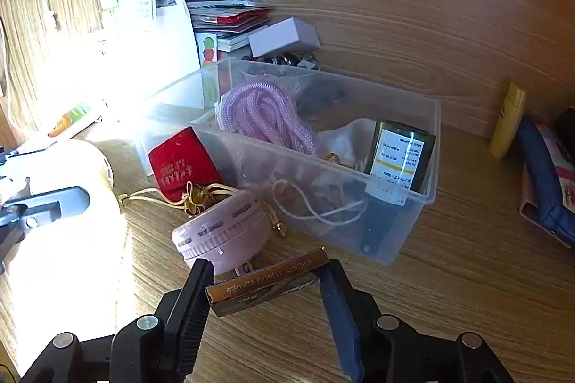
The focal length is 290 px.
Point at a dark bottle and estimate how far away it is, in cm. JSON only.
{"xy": [402, 158], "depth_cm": 15.9}
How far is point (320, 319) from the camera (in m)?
0.170
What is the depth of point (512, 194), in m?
0.239
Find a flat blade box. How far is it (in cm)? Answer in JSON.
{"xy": [270, 282], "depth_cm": 9.9}
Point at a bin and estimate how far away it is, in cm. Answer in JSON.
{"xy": [406, 227], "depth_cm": 16.4}
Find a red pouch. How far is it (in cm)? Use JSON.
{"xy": [180, 166], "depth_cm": 22.3}
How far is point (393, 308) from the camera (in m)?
0.170
